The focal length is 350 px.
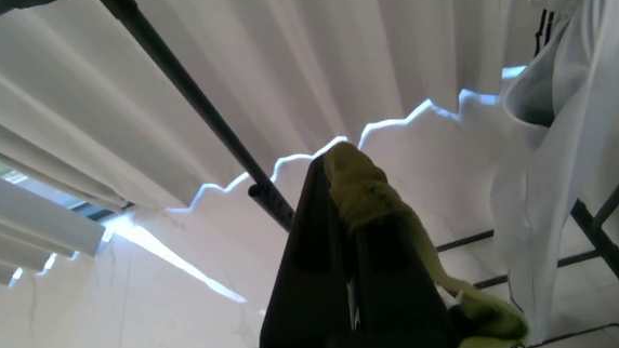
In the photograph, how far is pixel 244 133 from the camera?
138.6 centimetres

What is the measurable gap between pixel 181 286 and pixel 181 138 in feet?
1.980

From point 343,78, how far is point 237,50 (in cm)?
38.9

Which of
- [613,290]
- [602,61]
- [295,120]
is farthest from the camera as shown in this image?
[295,120]

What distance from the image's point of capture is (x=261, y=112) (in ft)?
4.385

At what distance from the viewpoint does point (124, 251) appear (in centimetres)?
162.6

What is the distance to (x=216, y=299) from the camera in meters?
1.342

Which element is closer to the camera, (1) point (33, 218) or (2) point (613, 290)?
(2) point (613, 290)

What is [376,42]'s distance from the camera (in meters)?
1.163

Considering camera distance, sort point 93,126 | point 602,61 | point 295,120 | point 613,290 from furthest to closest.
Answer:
point 295,120, point 93,126, point 613,290, point 602,61

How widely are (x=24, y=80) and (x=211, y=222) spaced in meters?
0.835

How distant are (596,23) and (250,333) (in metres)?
1.263

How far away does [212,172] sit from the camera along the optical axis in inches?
60.24

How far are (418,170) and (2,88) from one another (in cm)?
140.2

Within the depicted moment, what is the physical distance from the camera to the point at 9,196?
1.380 meters

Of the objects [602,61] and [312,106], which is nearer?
[602,61]

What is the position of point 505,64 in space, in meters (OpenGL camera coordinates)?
(0.762, 0.426, -1.347)

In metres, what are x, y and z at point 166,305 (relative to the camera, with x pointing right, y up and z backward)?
(-0.576, -0.530, -1.402)

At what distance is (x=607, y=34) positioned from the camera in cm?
22.8

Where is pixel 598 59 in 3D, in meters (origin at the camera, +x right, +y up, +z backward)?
(0.197, 0.078, -0.235)

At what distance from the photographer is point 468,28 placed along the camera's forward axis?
1.144m

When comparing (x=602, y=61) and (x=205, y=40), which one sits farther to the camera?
(x=205, y=40)

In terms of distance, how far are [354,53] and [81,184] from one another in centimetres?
123.3
